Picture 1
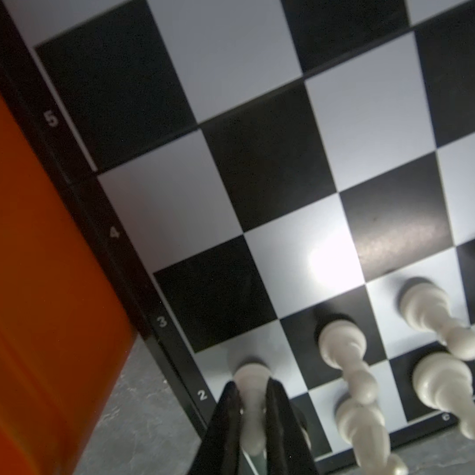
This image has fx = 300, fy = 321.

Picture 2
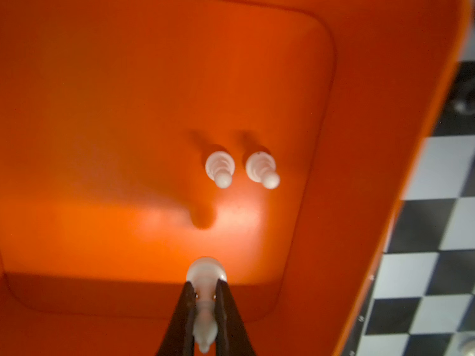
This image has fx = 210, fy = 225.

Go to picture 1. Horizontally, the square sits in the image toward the right.
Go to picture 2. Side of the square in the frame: right.
